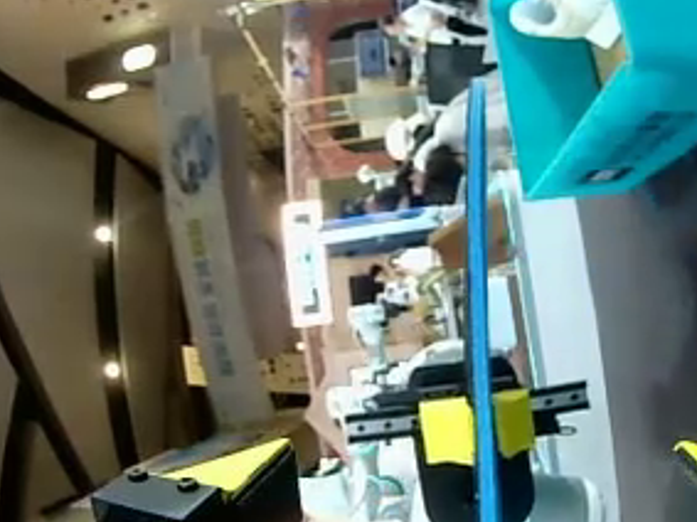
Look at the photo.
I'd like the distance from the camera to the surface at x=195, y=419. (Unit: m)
~7.114 meters
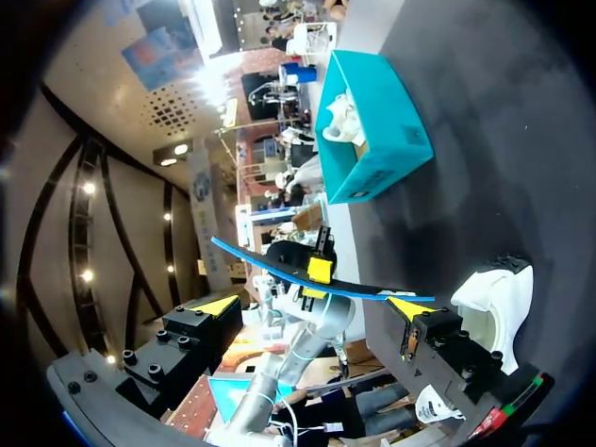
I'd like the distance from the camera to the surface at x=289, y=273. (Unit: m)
~0.224 meters
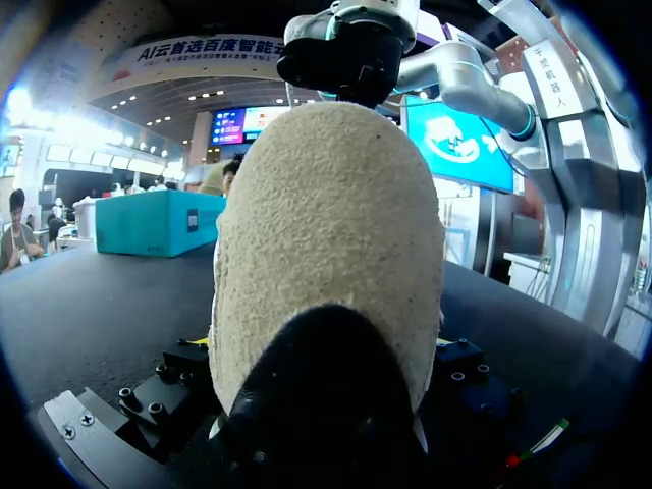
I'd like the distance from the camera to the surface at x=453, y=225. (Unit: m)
~3.135 meters
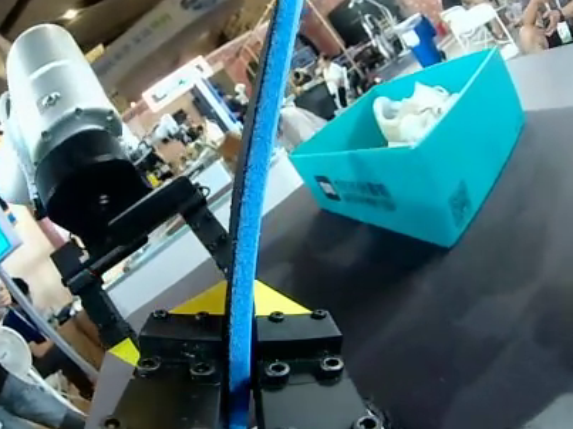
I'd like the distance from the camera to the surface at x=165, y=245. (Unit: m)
~1.237 meters
